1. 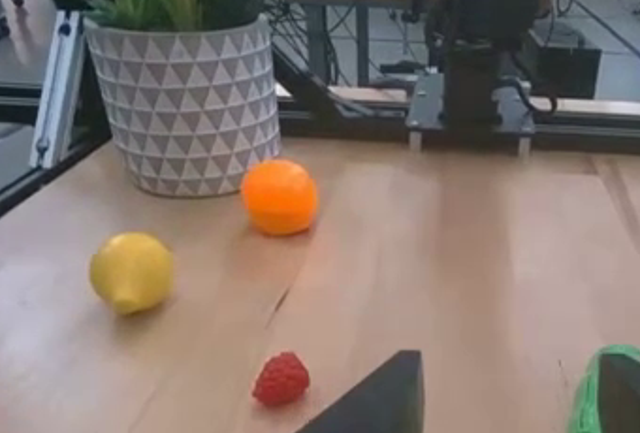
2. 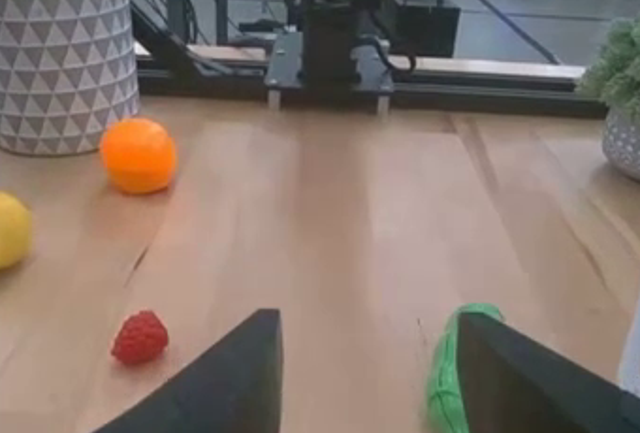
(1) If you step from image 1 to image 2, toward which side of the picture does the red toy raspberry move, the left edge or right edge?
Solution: left edge
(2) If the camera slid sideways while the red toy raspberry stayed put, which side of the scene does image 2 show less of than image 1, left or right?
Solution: left
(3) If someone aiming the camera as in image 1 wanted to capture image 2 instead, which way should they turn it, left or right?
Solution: right
